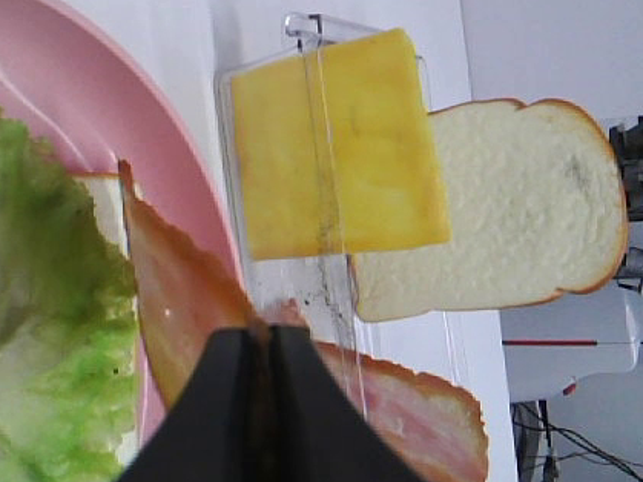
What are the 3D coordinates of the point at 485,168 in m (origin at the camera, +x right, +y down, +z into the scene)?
(0.080, -0.036, 0.377)

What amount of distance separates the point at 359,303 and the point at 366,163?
137 mm

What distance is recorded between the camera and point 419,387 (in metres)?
0.285

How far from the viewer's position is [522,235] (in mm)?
376

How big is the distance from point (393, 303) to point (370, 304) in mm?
12

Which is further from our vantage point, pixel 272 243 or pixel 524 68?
pixel 524 68

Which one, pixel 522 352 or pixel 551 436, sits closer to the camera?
pixel 522 352

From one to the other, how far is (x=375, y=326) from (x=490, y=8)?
357 mm

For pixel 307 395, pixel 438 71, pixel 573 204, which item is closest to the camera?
pixel 307 395

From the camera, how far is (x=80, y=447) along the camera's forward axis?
7.61 inches

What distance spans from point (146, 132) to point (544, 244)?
0.219 metres

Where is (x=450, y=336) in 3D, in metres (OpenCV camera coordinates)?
(0.093, 0.069, 0.570)

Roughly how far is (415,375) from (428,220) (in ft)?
0.186

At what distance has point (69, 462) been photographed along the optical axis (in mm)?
191

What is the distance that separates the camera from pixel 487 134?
375 millimetres

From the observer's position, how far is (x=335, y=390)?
9.8 centimetres

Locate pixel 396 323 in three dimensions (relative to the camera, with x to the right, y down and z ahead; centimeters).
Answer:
(4.5, 5.0, 47.3)

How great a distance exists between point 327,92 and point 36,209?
0.443ft

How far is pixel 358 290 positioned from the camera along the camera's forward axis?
405 mm

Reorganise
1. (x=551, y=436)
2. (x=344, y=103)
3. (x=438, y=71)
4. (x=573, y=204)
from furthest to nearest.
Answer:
(x=551, y=436)
(x=438, y=71)
(x=573, y=204)
(x=344, y=103)

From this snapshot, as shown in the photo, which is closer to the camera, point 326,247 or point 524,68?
point 326,247

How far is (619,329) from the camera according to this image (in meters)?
1.765

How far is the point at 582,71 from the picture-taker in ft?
2.111
